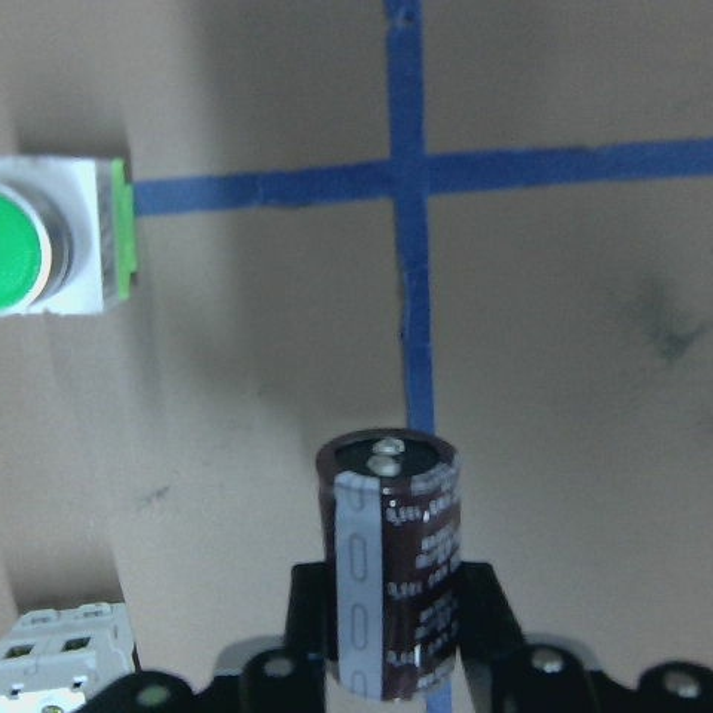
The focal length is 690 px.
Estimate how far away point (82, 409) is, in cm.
21.0
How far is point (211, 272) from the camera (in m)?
0.200
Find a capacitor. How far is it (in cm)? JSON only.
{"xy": [389, 501], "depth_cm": 13.3}
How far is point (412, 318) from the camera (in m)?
0.205
